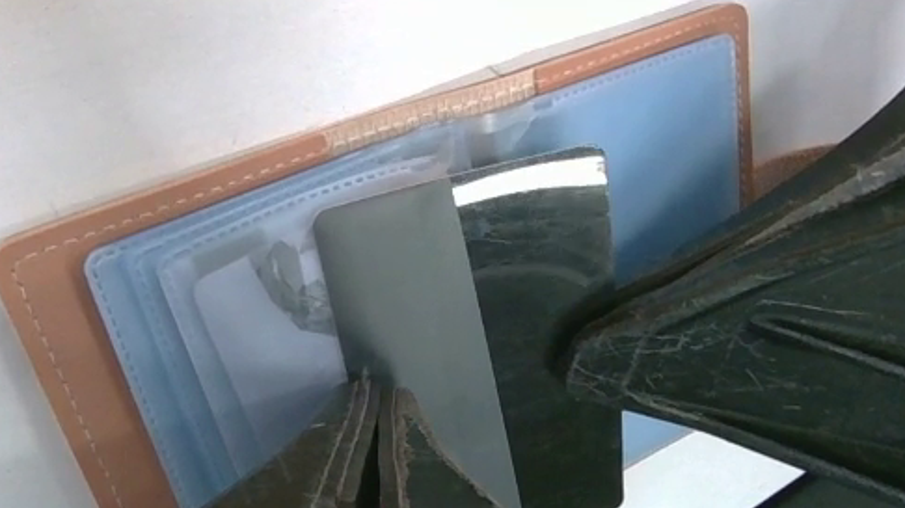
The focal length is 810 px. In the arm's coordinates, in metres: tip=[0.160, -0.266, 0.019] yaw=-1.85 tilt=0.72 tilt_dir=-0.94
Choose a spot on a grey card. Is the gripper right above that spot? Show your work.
Grey card: pixel (405, 300)
Going straight down, the gripper lands at: (349, 373)
Gap right in the image ~ 0.006 m
Gap up in the image ~ 0.017 m
Image right, in the arm's axes = (cos(yaw), sin(yaw)) = (cos(-1.85), sin(-1.85)) = (-0.276, -0.961)
Image up, in the arm's axes = (-sin(yaw), cos(yaw)) = (0.961, -0.276)
Move = gap right * image right + gap up * image up = 0.006 * (-0.276, -0.961) + 0.017 * (0.961, -0.276) = (0.015, -0.010) m
Goal = tip + move = (0.160, -0.266) + (0.015, -0.010) = (0.175, -0.276) m
Distance to move = sqrt(0.015**2 + (-0.010)**2) = 0.018 m
Lined up (within 0.02 m)? 0.018 < 0.02, so yes
